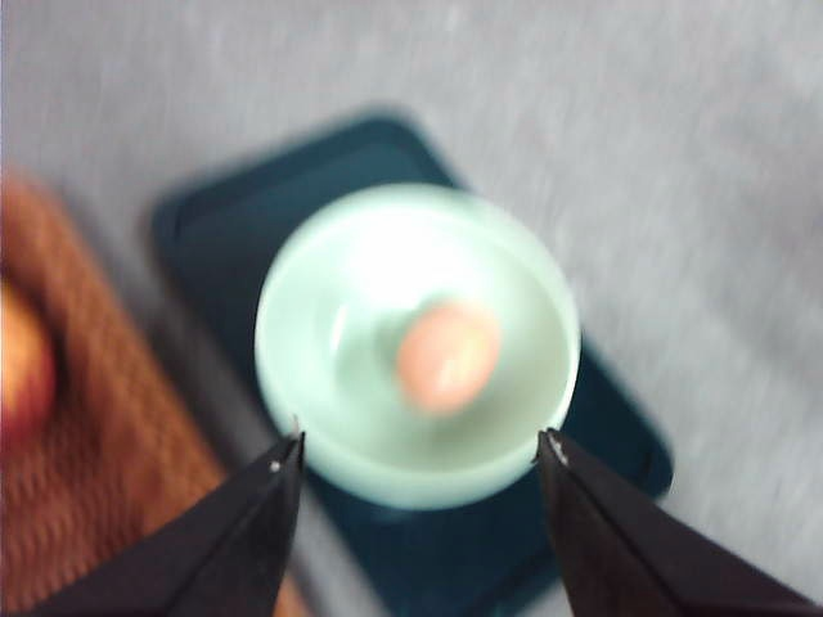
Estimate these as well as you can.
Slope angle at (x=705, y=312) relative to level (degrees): 0
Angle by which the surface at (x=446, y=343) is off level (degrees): 21
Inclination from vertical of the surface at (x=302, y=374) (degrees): 34
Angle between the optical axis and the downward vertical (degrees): 24
